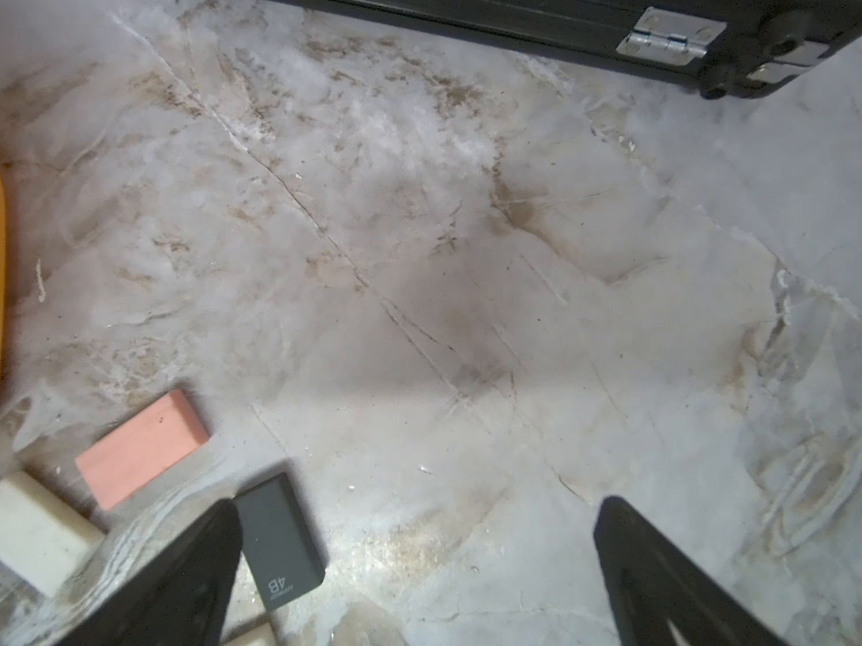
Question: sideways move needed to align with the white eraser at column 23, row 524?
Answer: 159mm left

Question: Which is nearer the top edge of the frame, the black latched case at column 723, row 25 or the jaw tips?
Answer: the black latched case at column 723, row 25

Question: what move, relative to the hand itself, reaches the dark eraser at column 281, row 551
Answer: 58mm left / 69mm down / 36mm forward

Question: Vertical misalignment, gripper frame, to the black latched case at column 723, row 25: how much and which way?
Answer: 109mm up

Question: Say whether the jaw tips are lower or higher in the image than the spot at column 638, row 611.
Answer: higher

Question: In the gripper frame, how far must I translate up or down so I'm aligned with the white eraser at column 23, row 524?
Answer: 56mm down

